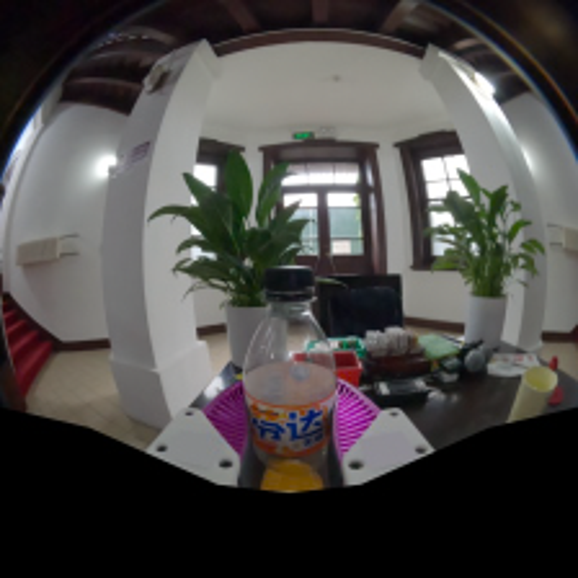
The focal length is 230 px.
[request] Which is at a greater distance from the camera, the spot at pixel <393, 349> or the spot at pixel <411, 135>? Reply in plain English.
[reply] Farther: the spot at pixel <411, 135>
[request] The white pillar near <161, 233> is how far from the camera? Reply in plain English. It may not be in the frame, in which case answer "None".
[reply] Somewhere near 107cm.
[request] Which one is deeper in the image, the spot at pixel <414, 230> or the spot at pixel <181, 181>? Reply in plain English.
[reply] It's the spot at pixel <414, 230>.
